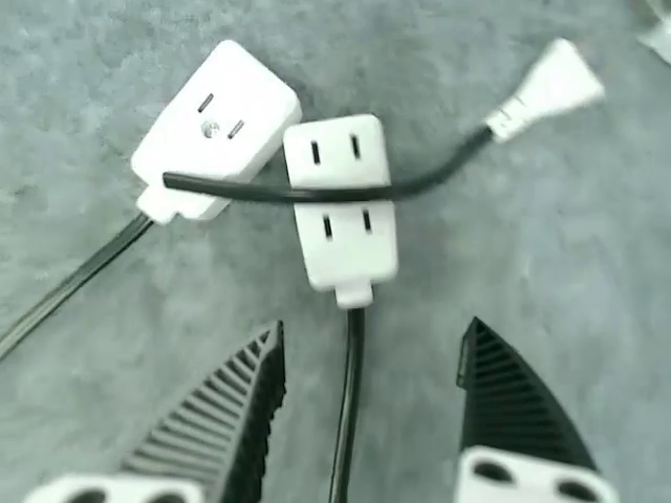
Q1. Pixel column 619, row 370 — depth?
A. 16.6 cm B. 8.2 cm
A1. A. 16.6 cm

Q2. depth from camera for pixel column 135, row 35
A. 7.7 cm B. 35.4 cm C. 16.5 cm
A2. C. 16.5 cm

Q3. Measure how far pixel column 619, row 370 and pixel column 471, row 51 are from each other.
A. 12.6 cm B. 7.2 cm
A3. A. 12.6 cm

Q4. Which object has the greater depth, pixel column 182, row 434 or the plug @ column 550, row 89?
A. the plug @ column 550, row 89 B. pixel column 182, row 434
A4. A. the plug @ column 550, row 89

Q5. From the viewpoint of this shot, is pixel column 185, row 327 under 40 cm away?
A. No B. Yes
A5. B. Yes

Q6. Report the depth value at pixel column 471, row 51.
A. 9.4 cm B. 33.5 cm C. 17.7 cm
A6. C. 17.7 cm

